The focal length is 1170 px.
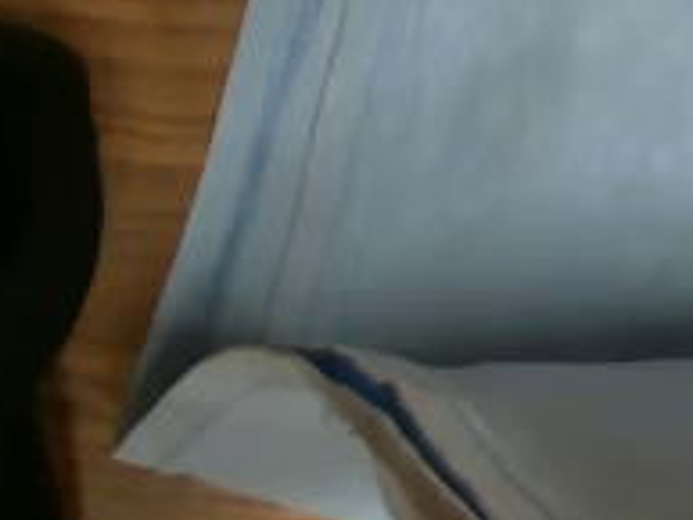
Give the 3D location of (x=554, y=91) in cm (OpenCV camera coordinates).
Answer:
(4.8, -3.9, 26.7)

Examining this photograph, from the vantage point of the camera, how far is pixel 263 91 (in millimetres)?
267

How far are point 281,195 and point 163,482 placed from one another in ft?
0.236

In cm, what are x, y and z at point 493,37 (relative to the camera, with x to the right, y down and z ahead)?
(3.3, -5.0, 26.5)

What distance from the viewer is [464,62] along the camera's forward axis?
0.872ft

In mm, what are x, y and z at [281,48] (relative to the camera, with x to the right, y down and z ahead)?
(-12, -45, 265)

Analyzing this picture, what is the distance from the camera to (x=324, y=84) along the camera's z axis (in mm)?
266

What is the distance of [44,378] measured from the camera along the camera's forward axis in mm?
277

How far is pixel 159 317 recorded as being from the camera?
275 mm

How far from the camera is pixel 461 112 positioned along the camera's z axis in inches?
10.52

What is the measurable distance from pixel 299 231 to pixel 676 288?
0.089 metres

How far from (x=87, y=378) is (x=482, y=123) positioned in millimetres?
105

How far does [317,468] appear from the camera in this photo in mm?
273

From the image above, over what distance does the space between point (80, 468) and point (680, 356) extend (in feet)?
0.464

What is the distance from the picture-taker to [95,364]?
0.276 metres

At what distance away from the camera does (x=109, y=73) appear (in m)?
0.266

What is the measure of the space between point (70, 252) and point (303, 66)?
6.3 cm
